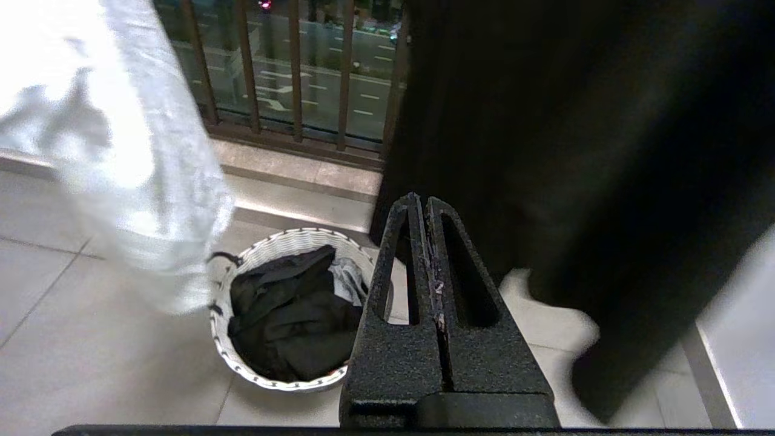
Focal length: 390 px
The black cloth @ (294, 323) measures 24 centimetres across.
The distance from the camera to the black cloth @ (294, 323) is 82 centimetres.
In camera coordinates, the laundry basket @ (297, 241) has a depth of 95 centimetres.
